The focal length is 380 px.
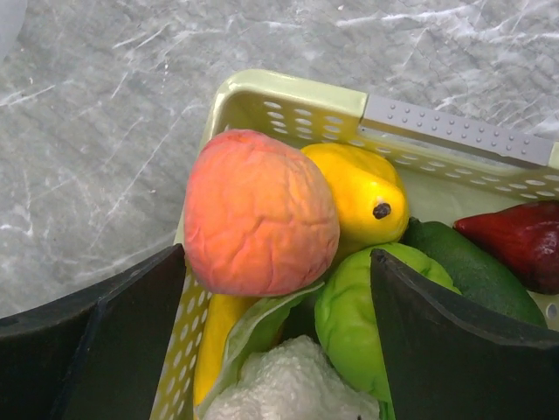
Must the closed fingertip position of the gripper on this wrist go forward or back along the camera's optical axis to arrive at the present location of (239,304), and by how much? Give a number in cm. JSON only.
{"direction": "forward", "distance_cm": 4.8}

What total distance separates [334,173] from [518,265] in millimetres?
112

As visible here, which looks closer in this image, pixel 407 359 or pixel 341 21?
pixel 407 359

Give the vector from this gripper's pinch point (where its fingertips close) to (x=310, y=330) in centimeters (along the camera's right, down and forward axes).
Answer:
(1.9, 4.7, 5.6)

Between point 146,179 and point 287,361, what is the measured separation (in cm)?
15.6

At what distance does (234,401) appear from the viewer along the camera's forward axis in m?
0.155

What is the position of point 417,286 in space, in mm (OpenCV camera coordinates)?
(37, 20, 101)

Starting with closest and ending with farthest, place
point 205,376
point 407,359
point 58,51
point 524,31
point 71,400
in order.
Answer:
point 71,400
point 407,359
point 205,376
point 524,31
point 58,51

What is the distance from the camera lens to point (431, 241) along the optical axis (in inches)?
7.89

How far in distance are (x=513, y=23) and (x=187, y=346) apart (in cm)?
27.4

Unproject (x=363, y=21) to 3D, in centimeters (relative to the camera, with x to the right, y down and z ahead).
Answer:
(5.4, -12.0, 23.9)

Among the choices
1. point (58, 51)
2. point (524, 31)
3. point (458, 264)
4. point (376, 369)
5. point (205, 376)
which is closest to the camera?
point (376, 369)

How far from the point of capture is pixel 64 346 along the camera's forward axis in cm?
7.3

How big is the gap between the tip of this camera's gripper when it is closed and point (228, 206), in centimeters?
3.2

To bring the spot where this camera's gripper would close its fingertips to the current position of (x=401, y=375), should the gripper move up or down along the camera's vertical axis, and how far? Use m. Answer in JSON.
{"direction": "down", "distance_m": 0.029}

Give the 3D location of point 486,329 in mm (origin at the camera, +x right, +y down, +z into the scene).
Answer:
(40, 23, 71)

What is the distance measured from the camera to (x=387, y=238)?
0.162 m

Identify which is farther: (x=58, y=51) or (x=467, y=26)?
(x=58, y=51)

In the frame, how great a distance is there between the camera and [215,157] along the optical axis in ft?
0.448

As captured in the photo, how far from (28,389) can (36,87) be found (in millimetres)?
262

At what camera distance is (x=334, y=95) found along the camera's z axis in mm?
161

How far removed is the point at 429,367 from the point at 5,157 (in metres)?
0.298

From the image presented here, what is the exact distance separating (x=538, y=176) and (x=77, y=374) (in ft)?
0.629

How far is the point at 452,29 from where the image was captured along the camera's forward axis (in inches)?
9.18

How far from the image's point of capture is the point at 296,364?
0.535 feet

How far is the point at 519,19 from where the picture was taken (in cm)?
22.9

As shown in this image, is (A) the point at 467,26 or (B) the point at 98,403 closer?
(B) the point at 98,403
